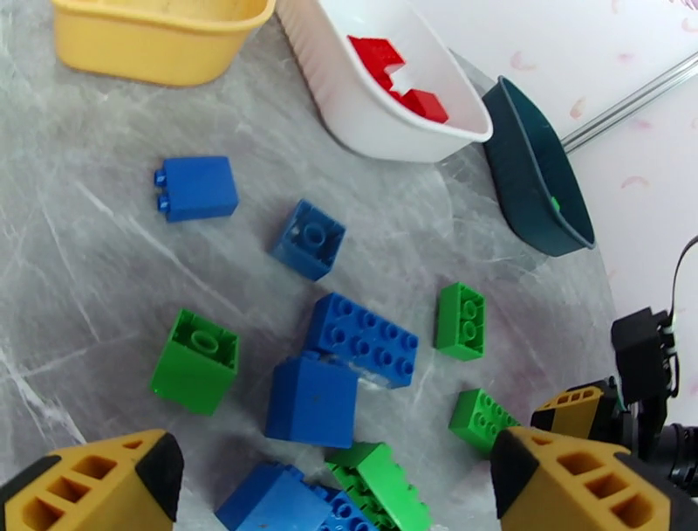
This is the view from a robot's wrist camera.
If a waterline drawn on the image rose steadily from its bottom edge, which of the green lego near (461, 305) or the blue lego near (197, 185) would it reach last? the blue lego
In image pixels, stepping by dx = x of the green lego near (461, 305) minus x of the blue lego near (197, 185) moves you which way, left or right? right
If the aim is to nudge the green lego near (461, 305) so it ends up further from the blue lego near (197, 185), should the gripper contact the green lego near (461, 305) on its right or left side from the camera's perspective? left
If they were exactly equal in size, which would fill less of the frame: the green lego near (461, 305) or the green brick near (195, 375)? the green lego
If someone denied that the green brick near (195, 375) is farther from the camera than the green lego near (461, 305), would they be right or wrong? right
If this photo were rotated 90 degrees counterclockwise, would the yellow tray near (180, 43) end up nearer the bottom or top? bottom
